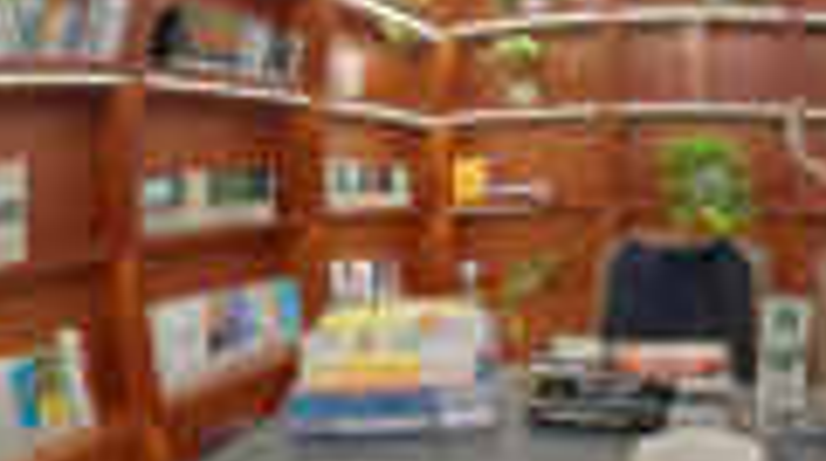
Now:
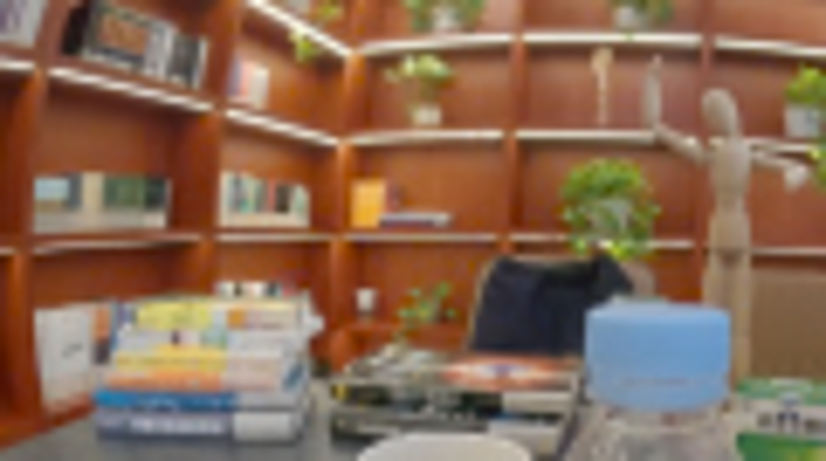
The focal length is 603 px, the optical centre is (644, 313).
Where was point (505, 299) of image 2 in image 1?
[632, 279]
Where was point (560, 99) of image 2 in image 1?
[654, 73]
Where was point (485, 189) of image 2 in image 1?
[585, 161]
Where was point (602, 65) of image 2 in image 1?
[693, 39]
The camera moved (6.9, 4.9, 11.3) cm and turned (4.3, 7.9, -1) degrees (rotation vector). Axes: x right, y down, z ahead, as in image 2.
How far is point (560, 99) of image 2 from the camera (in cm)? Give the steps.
Same point in image 1: (654, 73)
Lens distortion: too large to triangulate
Estimated depth ≈ 244.3 cm
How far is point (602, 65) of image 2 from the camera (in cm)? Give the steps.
Same point in image 1: (693, 39)
Lens distortion: too large to triangulate
Estimated depth ≈ 235.5 cm
